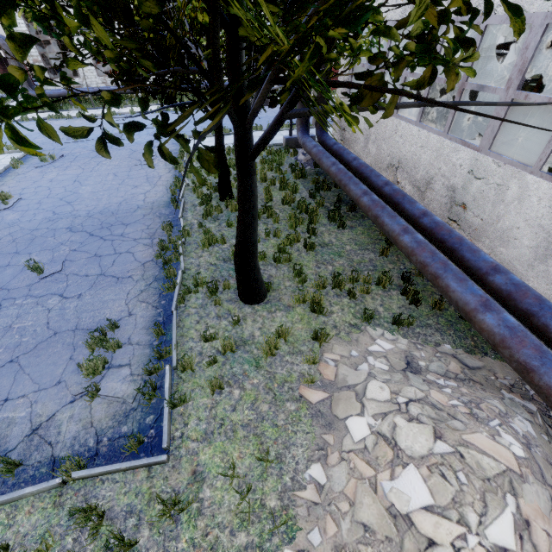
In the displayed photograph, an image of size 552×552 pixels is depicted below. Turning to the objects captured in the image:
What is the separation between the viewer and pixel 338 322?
6.35m

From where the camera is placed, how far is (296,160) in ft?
43.8

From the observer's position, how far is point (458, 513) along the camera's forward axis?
3.12 meters

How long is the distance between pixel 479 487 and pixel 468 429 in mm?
707

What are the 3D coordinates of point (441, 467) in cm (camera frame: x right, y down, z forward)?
(205, 238, 343)

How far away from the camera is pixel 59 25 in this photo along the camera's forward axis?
7.50ft

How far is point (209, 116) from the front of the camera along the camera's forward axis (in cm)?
176

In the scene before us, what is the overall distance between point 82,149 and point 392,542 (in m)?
21.1

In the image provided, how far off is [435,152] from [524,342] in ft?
19.8

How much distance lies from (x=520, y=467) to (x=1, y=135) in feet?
20.3

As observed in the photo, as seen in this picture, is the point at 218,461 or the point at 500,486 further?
the point at 218,461

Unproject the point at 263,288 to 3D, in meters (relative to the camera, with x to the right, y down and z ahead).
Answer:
(-0.30, 0.30, 6.71)

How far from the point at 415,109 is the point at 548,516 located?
55.3ft

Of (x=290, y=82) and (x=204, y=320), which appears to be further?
(x=204, y=320)

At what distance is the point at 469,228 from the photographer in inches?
290

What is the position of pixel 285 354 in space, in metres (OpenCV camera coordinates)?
(0.19, 1.63, 5.75)

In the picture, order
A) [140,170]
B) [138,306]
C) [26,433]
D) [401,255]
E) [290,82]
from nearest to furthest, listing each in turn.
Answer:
[290,82], [26,433], [138,306], [401,255], [140,170]

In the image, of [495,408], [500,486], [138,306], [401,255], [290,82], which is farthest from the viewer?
[401,255]

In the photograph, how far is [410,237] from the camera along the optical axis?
6.64 meters

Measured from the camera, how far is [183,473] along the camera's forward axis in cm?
423

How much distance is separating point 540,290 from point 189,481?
7.70m

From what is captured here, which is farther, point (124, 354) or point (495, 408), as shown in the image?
point (124, 354)

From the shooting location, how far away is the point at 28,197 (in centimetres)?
1156
